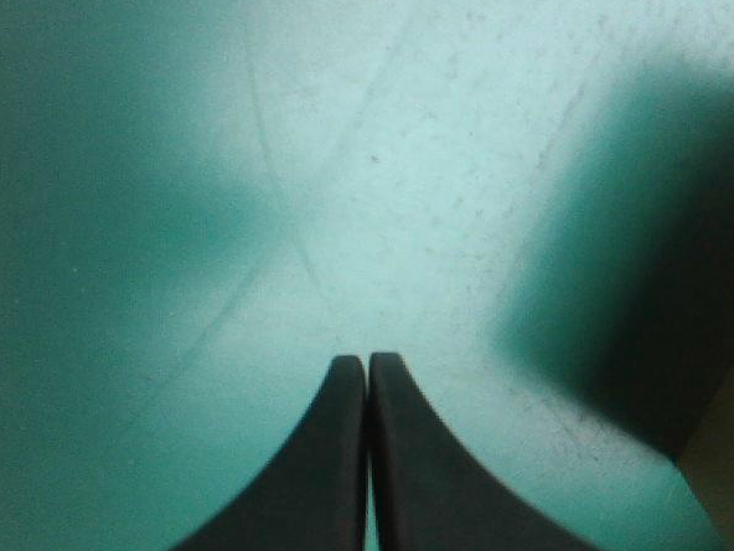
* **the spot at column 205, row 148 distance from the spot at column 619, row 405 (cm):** 20
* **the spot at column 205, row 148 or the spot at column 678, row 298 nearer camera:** spot at column 205, row 148
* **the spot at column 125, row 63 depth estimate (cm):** 17
